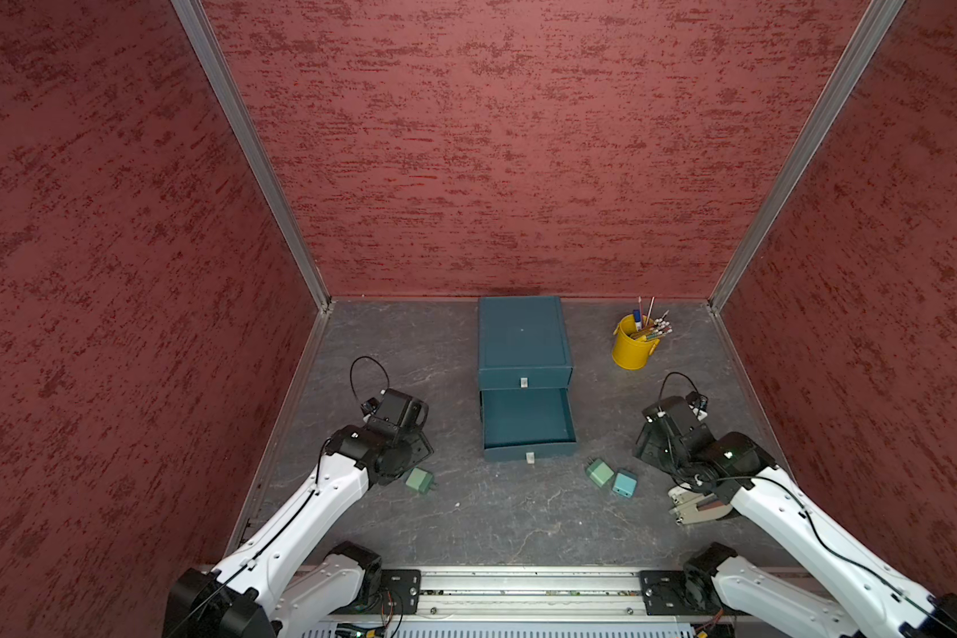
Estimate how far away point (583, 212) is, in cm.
103.8
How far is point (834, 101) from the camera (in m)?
0.819
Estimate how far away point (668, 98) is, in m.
0.833
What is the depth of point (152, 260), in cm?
65.8
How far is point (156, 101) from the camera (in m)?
0.668
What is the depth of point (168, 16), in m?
0.703
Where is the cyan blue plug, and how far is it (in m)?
(625, 485), 0.867 m
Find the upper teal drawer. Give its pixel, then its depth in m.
(501, 377), 0.828 m
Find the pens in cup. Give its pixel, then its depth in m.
(653, 327), 0.951 m
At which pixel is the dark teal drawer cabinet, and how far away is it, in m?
(529, 381), 0.831 m
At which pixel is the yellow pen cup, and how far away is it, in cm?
(631, 353), 103.9 cm
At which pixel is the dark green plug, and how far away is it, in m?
(419, 479), 0.868 m
